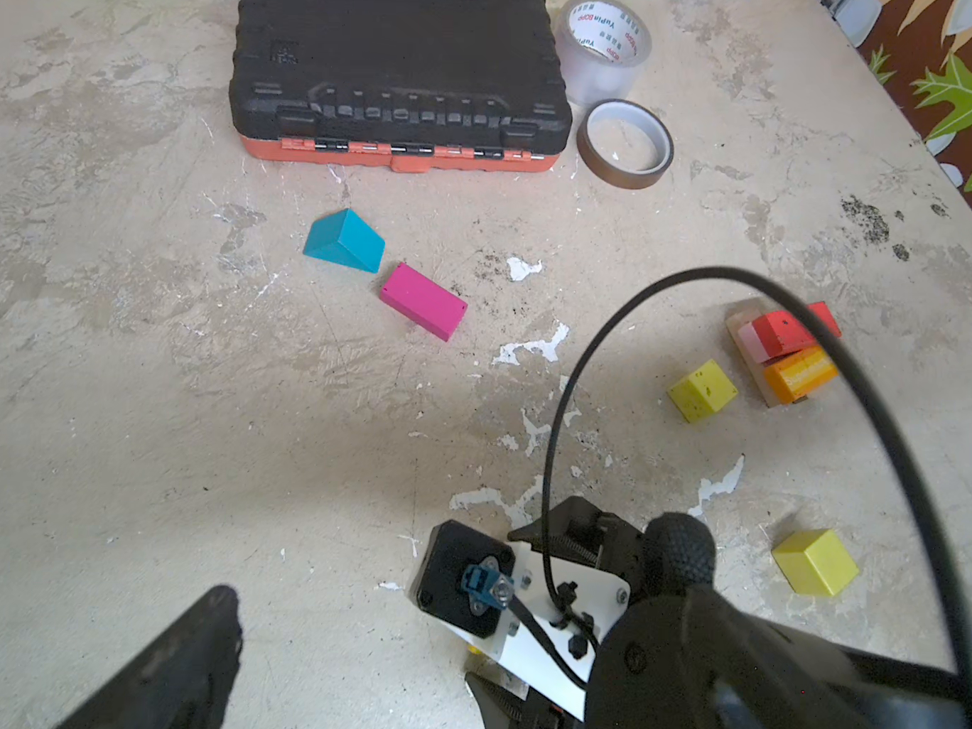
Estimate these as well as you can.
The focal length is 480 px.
Which way, left or right, should the view swing so the shot moves off the orange block at column 799, row 372 and onto the teal wedge? left
Does hugging the right side of the frame give less or more clearance from the orange block at column 799, row 372 than hugging the left side? less
In a top-to-bottom list of what's in the photo, would the orange block at column 799, row 372 be placed ahead of the teal wedge? no
